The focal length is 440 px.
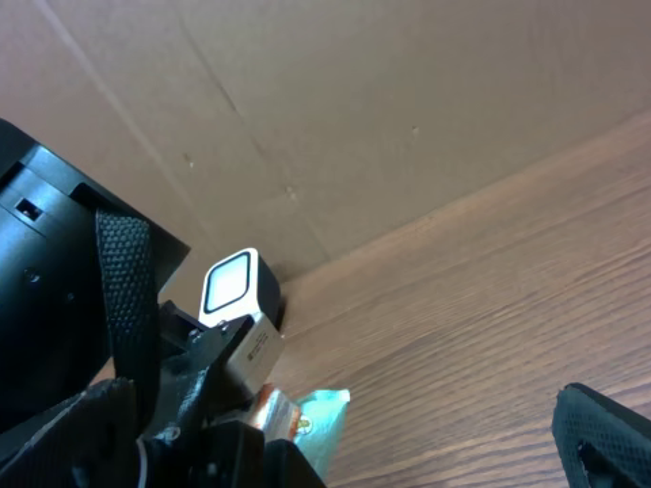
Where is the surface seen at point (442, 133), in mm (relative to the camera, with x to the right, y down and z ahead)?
(153, -144, 566)

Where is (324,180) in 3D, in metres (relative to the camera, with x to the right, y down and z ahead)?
(0.000, -0.088, 0.615)

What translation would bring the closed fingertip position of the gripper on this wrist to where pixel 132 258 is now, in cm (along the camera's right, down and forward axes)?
(-5.6, -3.1, 2.6)

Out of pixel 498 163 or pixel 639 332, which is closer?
pixel 639 332

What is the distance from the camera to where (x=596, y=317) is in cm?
31.4

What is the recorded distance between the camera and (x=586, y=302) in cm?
33.1

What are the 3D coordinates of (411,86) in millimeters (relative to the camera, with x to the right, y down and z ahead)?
(108, -198, 545)

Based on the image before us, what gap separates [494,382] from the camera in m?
0.317

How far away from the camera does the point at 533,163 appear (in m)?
0.567

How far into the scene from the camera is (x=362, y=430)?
34.9 cm

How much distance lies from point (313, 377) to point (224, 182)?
321 mm

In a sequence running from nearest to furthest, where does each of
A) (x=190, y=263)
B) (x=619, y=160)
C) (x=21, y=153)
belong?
(x=21, y=153) < (x=619, y=160) < (x=190, y=263)

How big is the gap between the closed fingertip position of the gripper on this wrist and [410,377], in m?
0.292

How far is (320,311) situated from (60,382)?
436 mm

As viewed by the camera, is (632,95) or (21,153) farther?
(632,95)

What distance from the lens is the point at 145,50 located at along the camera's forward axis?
56.3cm

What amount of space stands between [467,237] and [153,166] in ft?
1.446

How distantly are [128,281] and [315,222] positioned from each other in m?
0.525

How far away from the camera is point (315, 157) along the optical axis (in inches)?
23.68

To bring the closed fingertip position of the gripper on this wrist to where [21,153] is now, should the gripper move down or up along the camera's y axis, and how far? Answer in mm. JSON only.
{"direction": "up", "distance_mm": 58}

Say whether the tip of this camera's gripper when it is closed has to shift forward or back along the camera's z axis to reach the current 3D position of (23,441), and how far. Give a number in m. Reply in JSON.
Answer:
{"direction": "back", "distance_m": 0.027}

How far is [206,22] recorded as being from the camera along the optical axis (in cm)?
54.0

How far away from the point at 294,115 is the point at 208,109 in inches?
4.58

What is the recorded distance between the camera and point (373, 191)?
61.3cm

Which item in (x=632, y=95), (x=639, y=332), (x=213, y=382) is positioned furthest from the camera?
(x=632, y=95)

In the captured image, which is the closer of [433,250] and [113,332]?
[113,332]
